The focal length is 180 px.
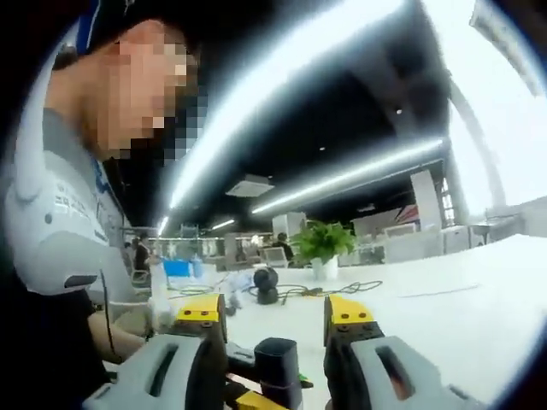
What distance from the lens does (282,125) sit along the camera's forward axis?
97.51 inches

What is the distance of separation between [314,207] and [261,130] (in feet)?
11.164

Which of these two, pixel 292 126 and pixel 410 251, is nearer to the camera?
pixel 410 251

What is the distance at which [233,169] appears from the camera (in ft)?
11.552

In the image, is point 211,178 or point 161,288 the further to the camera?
point 211,178

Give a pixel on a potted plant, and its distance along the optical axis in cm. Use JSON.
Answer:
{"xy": [323, 246], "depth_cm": 89.7}

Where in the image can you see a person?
(55,222)

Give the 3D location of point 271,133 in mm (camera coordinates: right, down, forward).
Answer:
(-172, -1205, 2618)

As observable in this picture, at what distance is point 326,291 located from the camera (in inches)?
26.58

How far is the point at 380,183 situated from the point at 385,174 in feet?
1.370

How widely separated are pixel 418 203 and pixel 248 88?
15.814 ft

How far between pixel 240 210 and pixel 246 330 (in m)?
5.433

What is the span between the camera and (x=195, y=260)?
133.6 centimetres

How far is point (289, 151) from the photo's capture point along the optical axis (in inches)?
123.96

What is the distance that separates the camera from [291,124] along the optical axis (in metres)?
2.458

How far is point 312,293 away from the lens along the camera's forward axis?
0.661 m

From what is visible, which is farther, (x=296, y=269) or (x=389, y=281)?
(x=296, y=269)

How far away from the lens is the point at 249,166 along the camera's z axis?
136.89 inches

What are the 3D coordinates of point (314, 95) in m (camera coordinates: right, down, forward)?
(0.411, -1.477, 1.929)
